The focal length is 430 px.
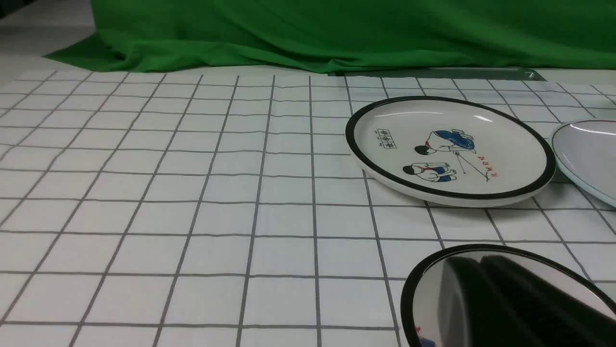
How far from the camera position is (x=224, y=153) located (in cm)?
42.0

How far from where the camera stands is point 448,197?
0.340m

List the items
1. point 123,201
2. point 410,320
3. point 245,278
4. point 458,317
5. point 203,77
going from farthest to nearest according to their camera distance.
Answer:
point 203,77 > point 123,201 > point 245,278 > point 410,320 > point 458,317

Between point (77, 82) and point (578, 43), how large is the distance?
674 millimetres

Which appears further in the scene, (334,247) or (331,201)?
(331,201)

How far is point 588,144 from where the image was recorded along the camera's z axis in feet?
1.426

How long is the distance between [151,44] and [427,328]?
501 millimetres

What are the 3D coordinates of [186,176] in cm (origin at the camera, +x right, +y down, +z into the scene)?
(-10.9, -0.2, 38.7)

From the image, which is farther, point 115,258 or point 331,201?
point 331,201

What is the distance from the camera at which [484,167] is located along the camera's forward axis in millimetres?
406

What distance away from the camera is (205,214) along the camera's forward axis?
1.136ft

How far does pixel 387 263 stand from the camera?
0.308 metres

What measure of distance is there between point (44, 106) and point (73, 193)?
0.601ft

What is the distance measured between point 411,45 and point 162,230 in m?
0.433

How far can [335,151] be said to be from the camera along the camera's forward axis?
43.0 centimetres

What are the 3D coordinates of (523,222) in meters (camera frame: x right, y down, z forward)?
(0.172, 0.035, 0.350)

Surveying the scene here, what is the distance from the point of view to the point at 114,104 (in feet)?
1.631

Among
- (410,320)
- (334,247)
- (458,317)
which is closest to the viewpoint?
(458,317)

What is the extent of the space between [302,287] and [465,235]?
13.6 cm

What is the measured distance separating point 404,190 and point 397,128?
0.123 m

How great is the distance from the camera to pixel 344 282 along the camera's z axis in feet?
0.961

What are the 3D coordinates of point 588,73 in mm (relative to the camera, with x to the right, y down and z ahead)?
(397, -149, 620)

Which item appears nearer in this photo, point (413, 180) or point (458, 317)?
point (458, 317)
